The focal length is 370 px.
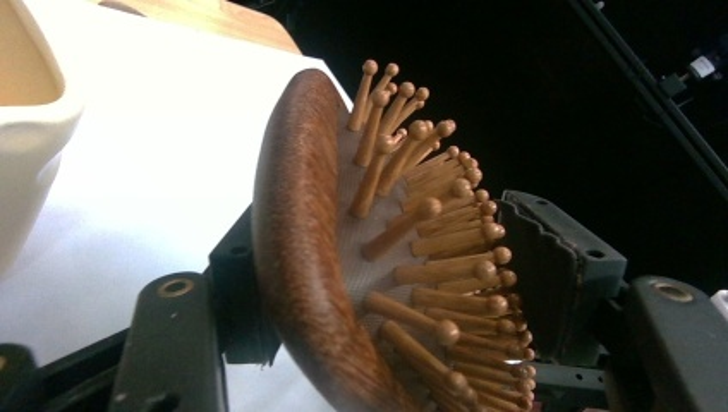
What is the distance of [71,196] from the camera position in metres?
0.193

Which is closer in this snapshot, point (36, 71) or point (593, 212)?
point (36, 71)

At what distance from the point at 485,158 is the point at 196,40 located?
3.248 feet

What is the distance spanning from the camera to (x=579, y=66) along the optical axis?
3.239ft

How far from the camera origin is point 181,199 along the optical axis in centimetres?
23.8

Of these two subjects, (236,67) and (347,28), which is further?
(347,28)

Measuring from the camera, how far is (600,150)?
99.4 centimetres

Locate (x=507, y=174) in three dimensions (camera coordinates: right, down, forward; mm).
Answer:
(440, -99, 1144)

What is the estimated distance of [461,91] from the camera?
1183 millimetres

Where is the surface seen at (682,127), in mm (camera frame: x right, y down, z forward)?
(735, -181, 853)

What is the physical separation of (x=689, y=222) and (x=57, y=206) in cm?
119.4

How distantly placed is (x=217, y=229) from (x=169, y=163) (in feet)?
0.178

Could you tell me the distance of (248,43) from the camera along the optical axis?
0.397 m

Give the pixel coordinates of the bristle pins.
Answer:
(447, 232)

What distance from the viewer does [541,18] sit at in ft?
3.378

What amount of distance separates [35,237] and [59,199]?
0.079 feet

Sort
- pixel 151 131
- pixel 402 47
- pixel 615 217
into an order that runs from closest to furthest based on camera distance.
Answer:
1. pixel 151 131
2. pixel 615 217
3. pixel 402 47

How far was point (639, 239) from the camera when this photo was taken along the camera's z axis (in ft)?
3.223
